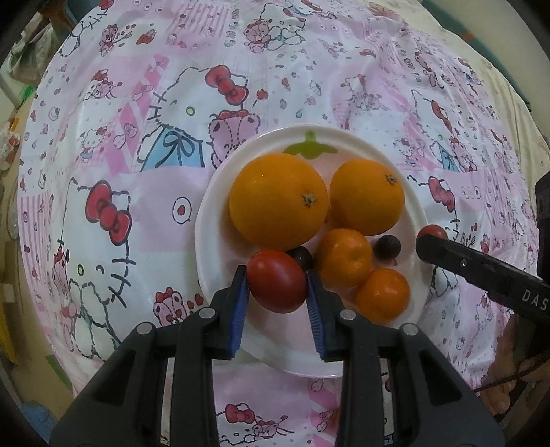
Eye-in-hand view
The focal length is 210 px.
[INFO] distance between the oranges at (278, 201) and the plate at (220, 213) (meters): 0.044
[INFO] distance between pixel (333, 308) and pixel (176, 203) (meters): 0.121
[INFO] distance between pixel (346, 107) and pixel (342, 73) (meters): 0.062
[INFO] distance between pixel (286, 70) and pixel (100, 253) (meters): 0.236
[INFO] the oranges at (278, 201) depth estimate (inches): 4.4
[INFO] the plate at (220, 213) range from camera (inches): 5.3
